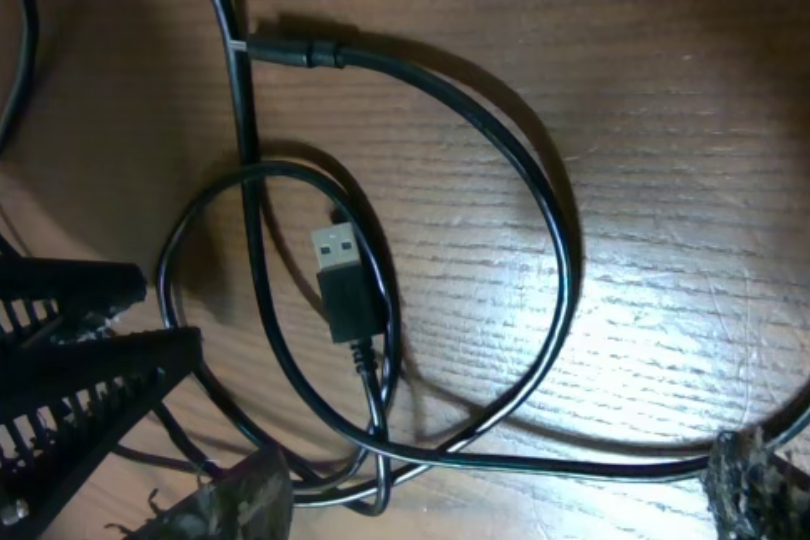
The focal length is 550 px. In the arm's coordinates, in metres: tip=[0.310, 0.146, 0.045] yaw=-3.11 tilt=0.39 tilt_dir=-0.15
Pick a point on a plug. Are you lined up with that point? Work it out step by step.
Plug: at (353, 306)
Spot straight below the gripper: (566, 360)
Gap right in the picture ≈ -0.061 m
Gap up in the picture ≈ 0.009 m
Picture right, in the arm's axes = (cos(yaw), sin(yaw)) = (cos(-3.11), sin(-3.11)) = (-1.000, -0.032)
Picture up, in the arm's axes = (-sin(yaw), cos(yaw)) = (0.032, -1.000)
Move = gap right × picture right + gap up × picture up = -0.061 × (-1.000, -0.032) + 0.009 × (0.032, -1.000) = (0.061, -0.007) m
Goal = tip + move = (0.310, 0.146) + (0.061, -0.007) = (0.371, 0.139) m
Distance to move = √(0.061² + (-0.007)²) = 0.061 m
Lined up (within 0.02 m)? 0.061 ≥ 0.02, so no
